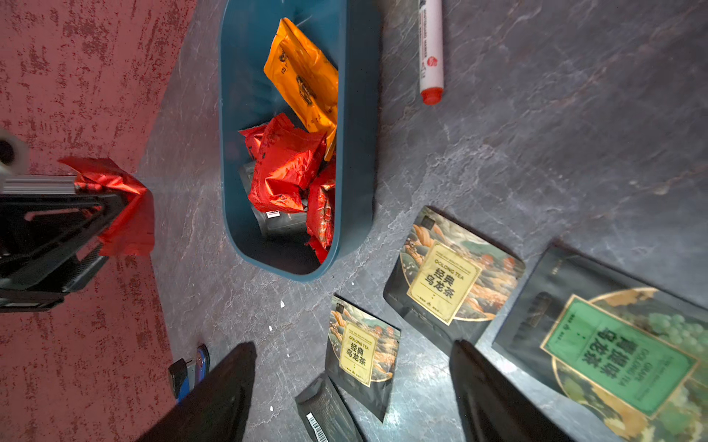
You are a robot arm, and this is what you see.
For pointing straight at the barcode seen at x=311, y=418, is the needed shift up or down in the camera frame? Reply in plain English.

To point right at the barcode seen at x=311, y=418, the image-frame shift for the gripper is down.

Along the gripper's forward direction, how far do the fingertips have left to the red-and-white marker pen seen at x=433, y=20? Reply in plain English.

The approach depth from the fingertips to the red-and-white marker pen seen at x=433, y=20 is about 14.8cm.

Determine the displacement, expressed in the gripper frame, that brings the fingertips to the orange packet seen at x=303, y=76. Reply in plain English.

Using the gripper's own axes, the move from the fingertips to the orange packet seen at x=303, y=76 is 4.6cm left, 9.3cm up and 20.7cm forward.

Which way, and how far, should the hand shift sideways to be centered on the barcode seen at x=311, y=418? Reply in plain English.

The side offset from the fingertips to the barcode seen at x=311, y=418 works out to 4.9cm left.

How far in the gripper's pointing direction does the barcode seen at x=311, y=418 lie beyond the fingertips? Reply in plain English.

Along the gripper's pointing direction, the barcode seen at x=311, y=418 lies ahead of the fingertips by 10.6cm.

How far is the red-and-white marker pen seen at x=433, y=20 displaced sideways from the gripper fingers? Reply in plain English.

Laterally, the red-and-white marker pen seen at x=433, y=20 lies away from the gripper tips by 5.7cm right.

